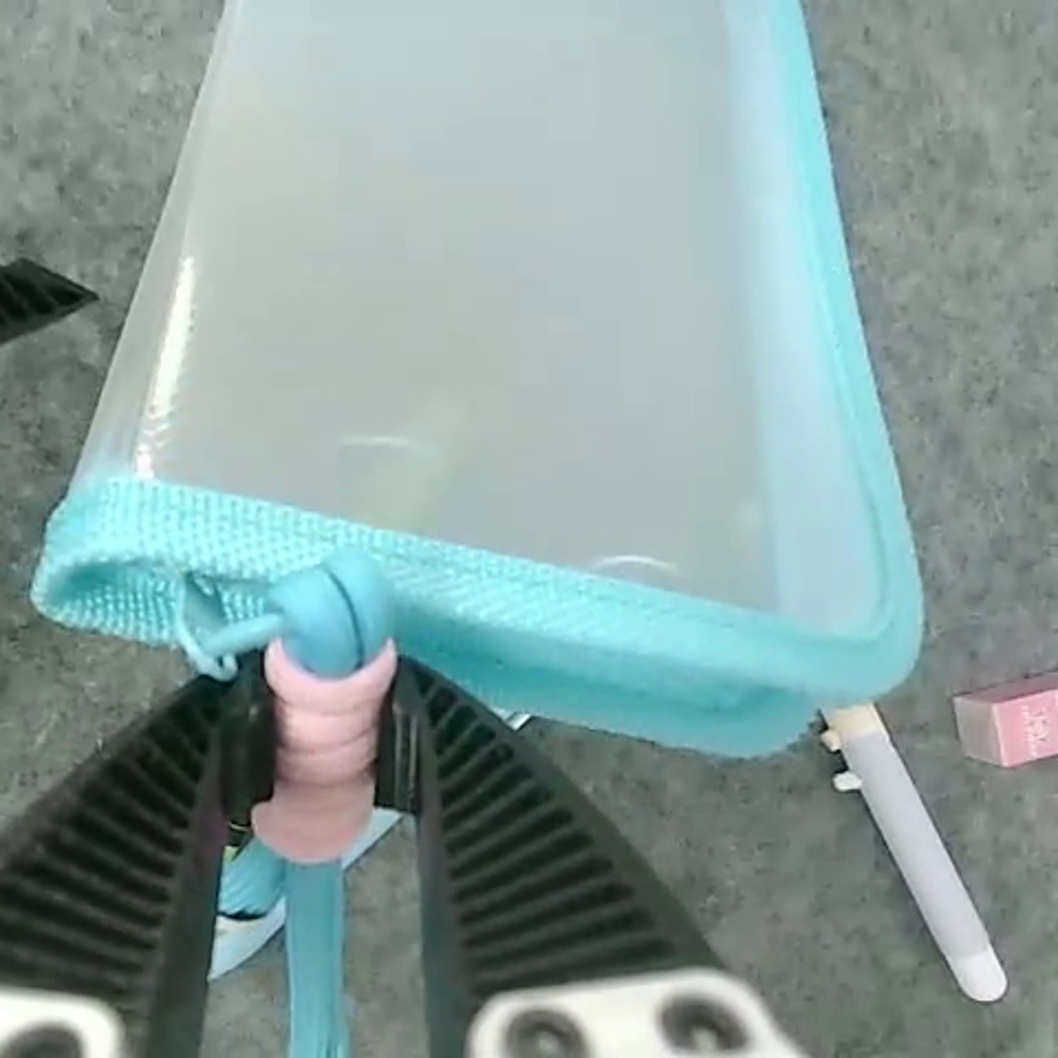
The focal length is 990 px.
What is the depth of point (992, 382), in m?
0.26
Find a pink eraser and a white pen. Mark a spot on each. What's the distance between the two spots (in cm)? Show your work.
Pink eraser: at (1017, 715), depth ~ 24.8 cm
White pen: at (913, 838), depth ~ 25.0 cm
Offset in the image plane ~ 4.0 cm
Depth offset = 25.0 - 24.8 = 0.2 cm
Total distance = sqrt(offset in the image plane**2 + depth offset**2) = sqrt(4.0**2 + 0.2**2) = 4.0 cm
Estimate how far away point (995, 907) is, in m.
0.26
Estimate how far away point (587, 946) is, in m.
0.08
